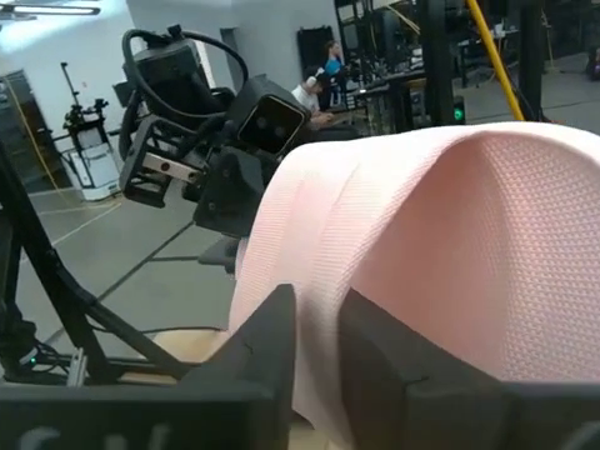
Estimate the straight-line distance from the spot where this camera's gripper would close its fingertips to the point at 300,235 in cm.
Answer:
1.8

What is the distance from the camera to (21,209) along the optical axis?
1.911 ft

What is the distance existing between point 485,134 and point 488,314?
0.06 metres

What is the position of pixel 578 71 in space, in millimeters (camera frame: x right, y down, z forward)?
(3558, -1963, 5356)

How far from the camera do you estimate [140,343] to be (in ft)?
2.12

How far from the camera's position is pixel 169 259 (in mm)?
3448

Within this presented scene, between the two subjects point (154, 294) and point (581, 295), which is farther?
point (154, 294)

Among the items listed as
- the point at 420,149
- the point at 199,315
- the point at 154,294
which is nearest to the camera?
the point at 420,149

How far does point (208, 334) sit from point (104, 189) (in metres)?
5.56

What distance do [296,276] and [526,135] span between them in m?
0.08

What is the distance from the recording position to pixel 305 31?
5.01 meters

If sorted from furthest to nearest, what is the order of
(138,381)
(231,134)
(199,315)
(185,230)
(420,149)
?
1. (185,230)
2. (199,315)
3. (138,381)
4. (231,134)
5. (420,149)

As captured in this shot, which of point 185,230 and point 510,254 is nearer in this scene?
point 510,254

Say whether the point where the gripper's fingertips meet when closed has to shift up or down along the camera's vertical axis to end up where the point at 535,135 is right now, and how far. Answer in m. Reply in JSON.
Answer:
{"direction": "up", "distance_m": 0.045}

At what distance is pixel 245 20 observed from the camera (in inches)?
203.79

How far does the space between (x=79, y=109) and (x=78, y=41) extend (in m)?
0.85

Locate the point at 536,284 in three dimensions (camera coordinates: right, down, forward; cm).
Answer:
(7.3, 1.8, 12.9)

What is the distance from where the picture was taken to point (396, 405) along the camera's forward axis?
0.06 m

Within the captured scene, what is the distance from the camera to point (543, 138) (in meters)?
0.12

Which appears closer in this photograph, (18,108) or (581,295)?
(581,295)

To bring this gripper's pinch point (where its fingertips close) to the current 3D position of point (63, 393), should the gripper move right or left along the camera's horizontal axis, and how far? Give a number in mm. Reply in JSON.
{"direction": "left", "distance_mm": 24}

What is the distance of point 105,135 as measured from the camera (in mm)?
5493

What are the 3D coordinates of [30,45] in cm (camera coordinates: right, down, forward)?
(-338.4, -225.5, 484.0)

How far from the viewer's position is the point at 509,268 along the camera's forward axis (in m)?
0.14

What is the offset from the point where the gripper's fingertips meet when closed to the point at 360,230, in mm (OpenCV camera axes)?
(10, -18, -11)

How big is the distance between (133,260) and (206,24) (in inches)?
139.52
